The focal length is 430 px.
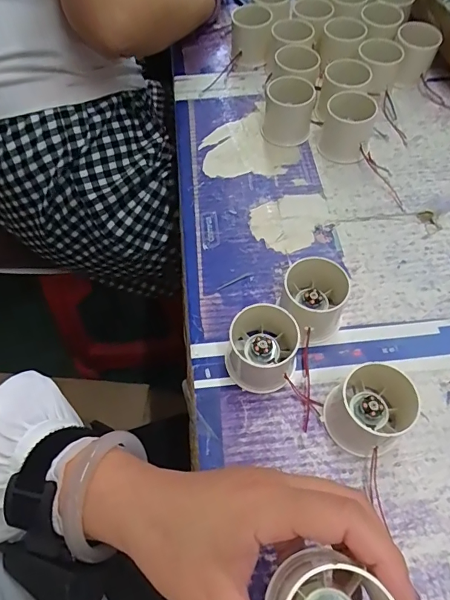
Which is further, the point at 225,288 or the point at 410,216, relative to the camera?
the point at 410,216

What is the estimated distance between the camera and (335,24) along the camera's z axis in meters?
0.51

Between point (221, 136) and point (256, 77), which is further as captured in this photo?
point (256, 77)

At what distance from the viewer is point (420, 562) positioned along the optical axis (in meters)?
0.28

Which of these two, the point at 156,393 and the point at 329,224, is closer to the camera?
the point at 329,224

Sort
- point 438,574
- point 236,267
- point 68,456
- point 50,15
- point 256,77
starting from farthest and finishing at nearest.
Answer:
point 256,77 > point 50,15 > point 236,267 > point 438,574 > point 68,456

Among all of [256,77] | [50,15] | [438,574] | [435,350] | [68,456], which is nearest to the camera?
[68,456]

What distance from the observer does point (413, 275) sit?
0.39 metres

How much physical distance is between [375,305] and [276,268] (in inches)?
3.68

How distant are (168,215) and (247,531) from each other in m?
0.45

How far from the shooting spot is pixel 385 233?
1.359ft

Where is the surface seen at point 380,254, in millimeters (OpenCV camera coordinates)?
(147, -43, 404)

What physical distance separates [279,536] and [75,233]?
46.7cm

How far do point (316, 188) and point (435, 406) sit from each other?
9.48 inches

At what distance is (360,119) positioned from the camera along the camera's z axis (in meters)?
0.44

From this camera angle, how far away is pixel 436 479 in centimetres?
30.4

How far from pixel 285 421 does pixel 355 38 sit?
45.7 centimetres

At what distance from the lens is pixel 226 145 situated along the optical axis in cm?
48.3

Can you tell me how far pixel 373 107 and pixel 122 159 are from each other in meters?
0.30

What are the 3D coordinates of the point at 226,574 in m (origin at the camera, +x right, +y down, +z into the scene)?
(0.001, 0.121, 0.189)

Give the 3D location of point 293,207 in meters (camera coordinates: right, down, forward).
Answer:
(0.069, -0.094, 0.434)

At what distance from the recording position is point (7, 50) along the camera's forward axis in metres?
0.44

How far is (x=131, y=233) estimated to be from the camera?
0.55m
